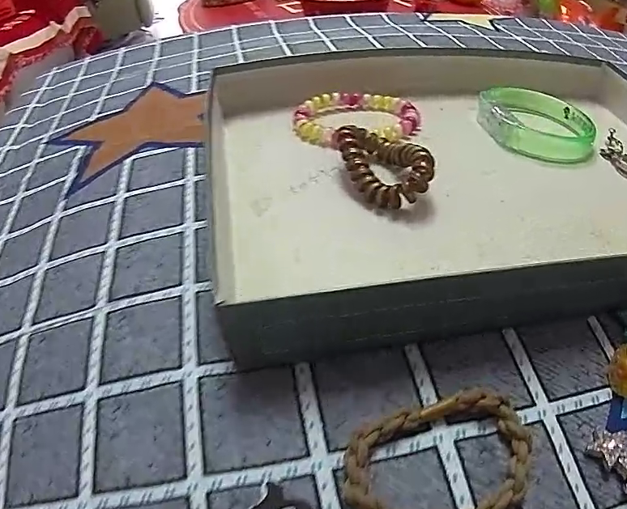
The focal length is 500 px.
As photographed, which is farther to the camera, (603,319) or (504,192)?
(504,192)

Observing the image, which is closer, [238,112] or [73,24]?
[238,112]

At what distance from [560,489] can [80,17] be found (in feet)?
7.76

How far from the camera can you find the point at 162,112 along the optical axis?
0.34m

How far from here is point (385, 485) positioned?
0.445 ft

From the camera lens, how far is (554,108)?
298mm

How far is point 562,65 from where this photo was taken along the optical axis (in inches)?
12.74

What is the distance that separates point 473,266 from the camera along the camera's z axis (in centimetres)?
19.8

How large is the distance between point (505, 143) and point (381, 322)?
0.16m

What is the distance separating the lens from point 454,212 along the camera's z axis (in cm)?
22.4

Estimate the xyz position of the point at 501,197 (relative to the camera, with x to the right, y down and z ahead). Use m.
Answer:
(0.090, -0.031, 0.232)

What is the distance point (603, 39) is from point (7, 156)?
62.6 centimetres

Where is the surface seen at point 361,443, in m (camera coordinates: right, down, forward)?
(0.014, 0.055, 0.139)

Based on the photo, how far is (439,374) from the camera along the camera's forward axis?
163 mm

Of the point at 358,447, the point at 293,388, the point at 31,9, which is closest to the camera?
the point at 358,447

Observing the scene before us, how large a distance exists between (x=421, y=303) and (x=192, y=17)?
1101mm

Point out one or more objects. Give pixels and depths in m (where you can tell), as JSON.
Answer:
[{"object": "bead band", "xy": [356, 107]}, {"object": "brown coil", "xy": [384, 168], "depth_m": 0.252}, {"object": "green bangle", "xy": [538, 122]}, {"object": "charm", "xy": [623, 159], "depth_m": 0.260}, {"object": "tray", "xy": [476, 308], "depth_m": 0.164}, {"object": "braided band", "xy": [437, 466]}]

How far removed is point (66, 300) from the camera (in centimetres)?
20.6
